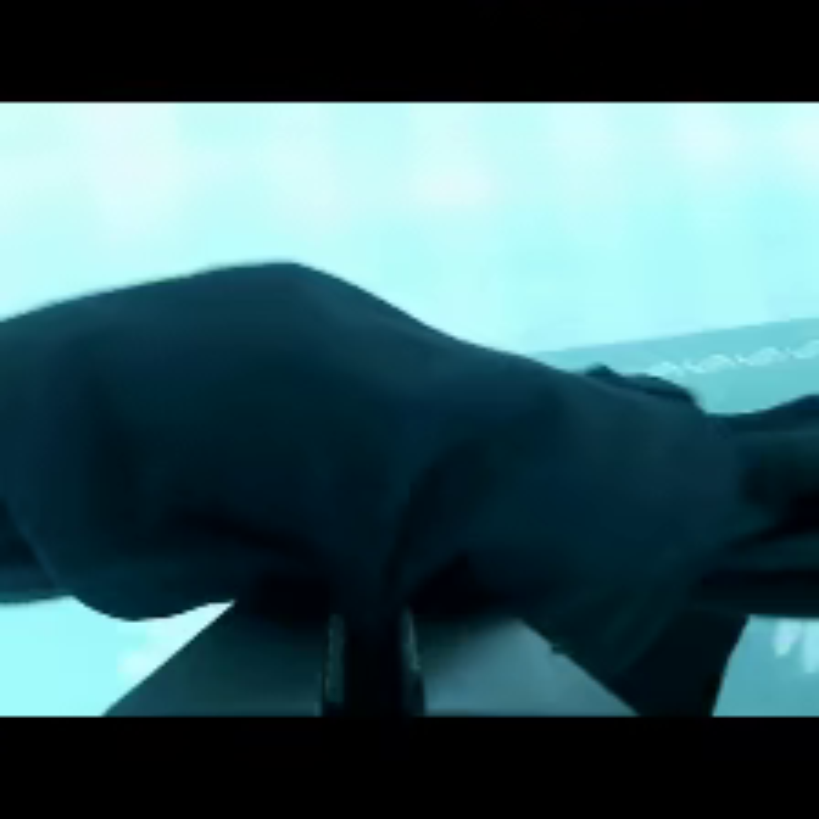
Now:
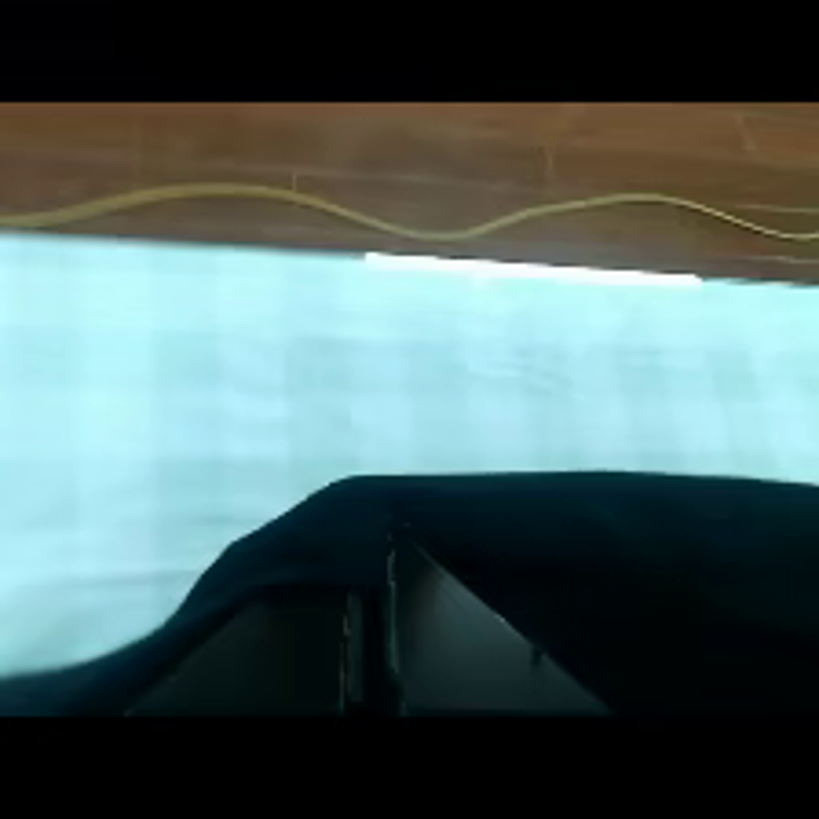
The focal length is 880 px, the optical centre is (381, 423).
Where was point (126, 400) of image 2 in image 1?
out of view
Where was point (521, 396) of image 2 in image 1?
out of view
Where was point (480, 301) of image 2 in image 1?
out of view
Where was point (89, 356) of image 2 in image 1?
out of view
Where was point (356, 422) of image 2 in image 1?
out of view
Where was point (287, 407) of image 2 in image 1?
out of view
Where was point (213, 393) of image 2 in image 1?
out of view
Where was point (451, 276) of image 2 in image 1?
out of view
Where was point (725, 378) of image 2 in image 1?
out of view
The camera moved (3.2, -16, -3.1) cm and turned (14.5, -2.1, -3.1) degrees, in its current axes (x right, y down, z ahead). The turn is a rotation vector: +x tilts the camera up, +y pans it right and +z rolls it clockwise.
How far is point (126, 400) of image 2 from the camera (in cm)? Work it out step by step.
Match in image 1: out of view, so can't triangulate
Estimated depth ≈ 48.0 cm
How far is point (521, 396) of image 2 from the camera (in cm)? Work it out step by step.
Match in image 1: out of view, so can't triangulate
Estimated depth ≈ 54.3 cm
